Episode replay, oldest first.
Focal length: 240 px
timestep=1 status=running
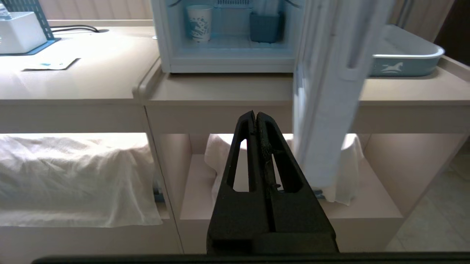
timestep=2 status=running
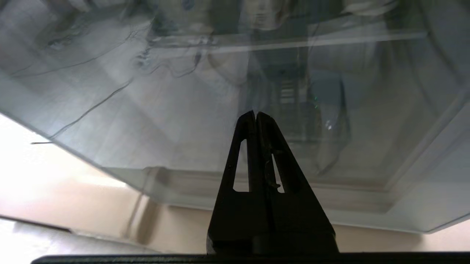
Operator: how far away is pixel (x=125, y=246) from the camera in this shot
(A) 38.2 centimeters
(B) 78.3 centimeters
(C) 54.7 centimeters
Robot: (A)
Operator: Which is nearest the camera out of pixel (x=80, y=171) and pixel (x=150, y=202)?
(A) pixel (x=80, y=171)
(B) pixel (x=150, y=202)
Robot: (B)
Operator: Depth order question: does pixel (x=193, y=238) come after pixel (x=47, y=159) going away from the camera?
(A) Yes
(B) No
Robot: (B)
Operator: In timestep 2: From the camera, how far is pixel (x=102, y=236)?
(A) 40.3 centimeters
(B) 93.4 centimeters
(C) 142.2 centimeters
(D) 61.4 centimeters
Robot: (A)
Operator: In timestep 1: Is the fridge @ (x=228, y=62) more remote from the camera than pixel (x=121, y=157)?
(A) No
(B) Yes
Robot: (A)
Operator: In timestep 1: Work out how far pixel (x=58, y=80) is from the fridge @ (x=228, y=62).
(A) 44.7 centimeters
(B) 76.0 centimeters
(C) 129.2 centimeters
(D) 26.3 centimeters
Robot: (A)
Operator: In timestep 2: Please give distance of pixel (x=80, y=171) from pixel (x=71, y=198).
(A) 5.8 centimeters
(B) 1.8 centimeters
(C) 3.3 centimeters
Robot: (A)
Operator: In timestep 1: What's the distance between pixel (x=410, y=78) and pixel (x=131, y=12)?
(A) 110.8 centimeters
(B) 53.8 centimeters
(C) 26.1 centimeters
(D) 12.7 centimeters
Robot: (A)
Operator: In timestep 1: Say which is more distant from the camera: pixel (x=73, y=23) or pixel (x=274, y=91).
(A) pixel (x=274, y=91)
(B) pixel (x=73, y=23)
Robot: (B)
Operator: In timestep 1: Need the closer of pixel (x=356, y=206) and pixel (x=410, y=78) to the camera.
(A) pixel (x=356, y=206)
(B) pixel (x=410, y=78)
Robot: (B)
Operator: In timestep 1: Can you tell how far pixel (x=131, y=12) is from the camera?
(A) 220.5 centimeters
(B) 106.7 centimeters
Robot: (B)
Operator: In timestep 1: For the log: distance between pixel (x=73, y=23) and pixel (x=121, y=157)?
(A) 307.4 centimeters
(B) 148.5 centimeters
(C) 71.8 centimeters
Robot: (C)
